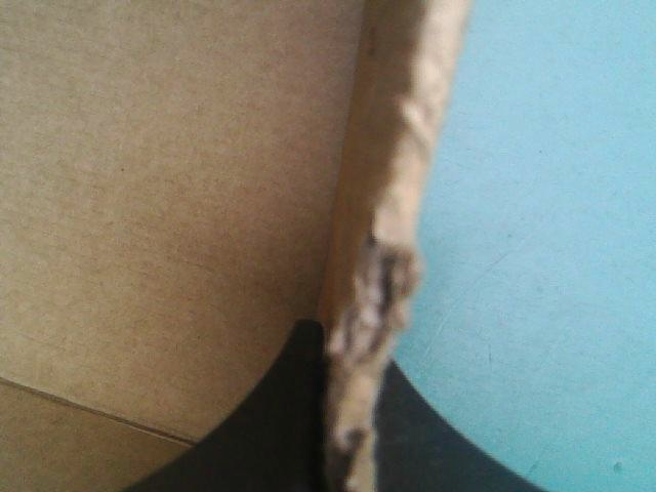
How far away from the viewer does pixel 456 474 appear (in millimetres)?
63

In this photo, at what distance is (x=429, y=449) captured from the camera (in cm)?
6.9

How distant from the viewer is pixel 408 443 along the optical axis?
71mm

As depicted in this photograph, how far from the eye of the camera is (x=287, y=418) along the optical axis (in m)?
0.077

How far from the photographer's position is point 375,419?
7.8 cm

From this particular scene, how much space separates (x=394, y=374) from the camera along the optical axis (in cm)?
9.3

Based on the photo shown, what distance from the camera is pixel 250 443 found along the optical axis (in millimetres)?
70
